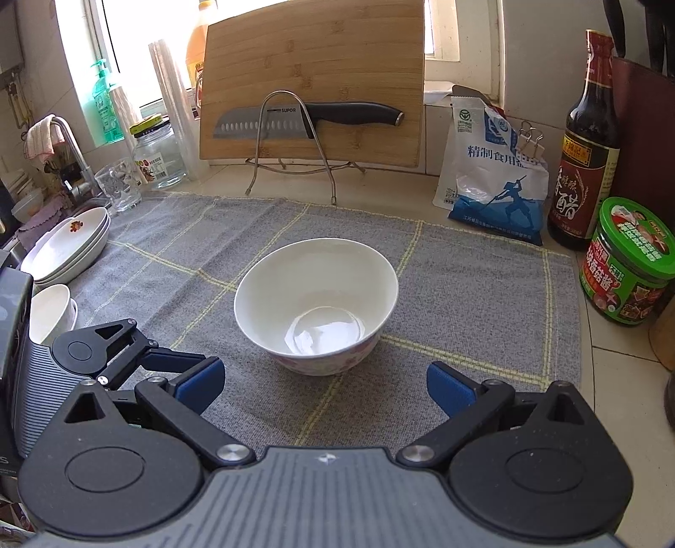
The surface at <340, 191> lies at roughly 42.0 centimetres from the camera.
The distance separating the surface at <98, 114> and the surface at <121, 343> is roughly 96.4 centimetres.
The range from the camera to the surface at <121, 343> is 19.1 centimetres.
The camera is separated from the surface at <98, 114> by 68.5 centimetres.
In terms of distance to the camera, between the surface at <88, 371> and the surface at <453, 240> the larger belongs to the surface at <453, 240>.
